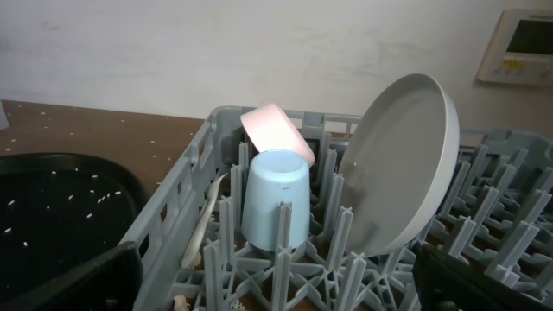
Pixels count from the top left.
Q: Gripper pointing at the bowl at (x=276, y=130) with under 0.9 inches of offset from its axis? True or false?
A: false
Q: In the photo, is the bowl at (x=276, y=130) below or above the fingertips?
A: above
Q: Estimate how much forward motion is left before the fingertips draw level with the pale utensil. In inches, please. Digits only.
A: 7.2
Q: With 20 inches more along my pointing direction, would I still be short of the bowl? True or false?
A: false
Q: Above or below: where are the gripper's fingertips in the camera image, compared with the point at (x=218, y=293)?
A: above
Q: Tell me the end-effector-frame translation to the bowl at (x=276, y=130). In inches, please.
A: 0.1 right, 1.6 down, 9.6 forward
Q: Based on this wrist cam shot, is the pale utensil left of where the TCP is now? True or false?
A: true
